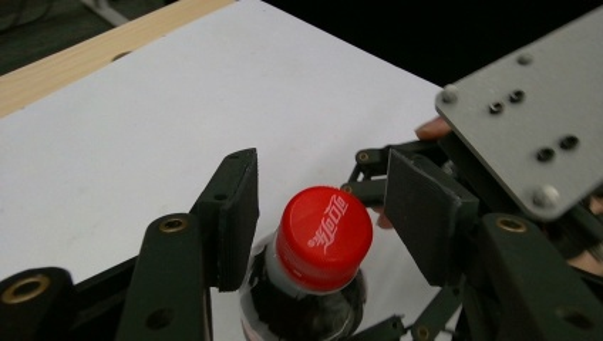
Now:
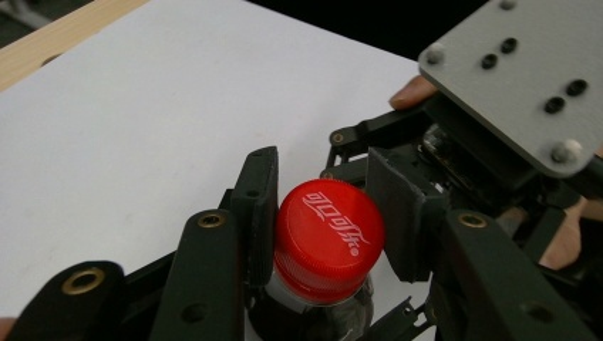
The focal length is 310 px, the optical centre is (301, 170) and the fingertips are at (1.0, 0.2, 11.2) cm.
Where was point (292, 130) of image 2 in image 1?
[325, 147]
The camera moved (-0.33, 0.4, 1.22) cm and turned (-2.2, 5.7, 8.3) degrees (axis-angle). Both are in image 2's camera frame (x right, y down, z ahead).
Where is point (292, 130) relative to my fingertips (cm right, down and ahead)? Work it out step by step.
Same point in image 1: (325, 147)
Lens distortion: small
Corrected for the turn = (325, 147) rotated by (2.2, -5.7, -8.3) degrees = (290, 134)
Disparity in y = 134 - 130 = 4 px, too small to triangulate
Depth ≈ 35.2 cm
Right of the camera = (x - centre x) × depth / focal length = (292 - 301) × 35.2 / 310 = -1.0 cm
Down from the camera = (y - centre y) × depth / focal length = (130 - 170) × 35.2 / 310 = -4.5 cm
From the fingertips = (right, down, depth) - fingertips = (-1.0, -4.5, 35.2) - (1.0, 0.2, 11.2) = (-2.0, -4.7, 24.0) cm
Between the fingers? no
